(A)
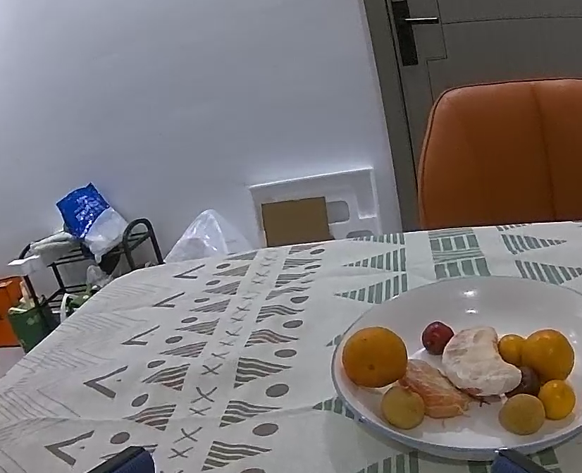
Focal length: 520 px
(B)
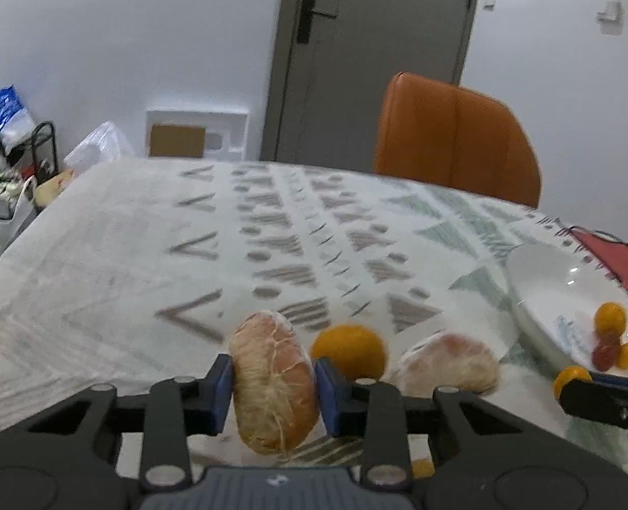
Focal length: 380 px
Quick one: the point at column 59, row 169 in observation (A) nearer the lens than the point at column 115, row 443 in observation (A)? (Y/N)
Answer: N
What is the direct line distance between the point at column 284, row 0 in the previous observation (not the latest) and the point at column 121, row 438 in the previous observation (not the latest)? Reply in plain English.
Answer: Around 1.66 metres.
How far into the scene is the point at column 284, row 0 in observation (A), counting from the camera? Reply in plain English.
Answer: Roughly 1.71 metres from the viewpoint.
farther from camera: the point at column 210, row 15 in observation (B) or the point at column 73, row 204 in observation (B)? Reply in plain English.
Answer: The point at column 210, row 15 in observation (B) sits farther back.
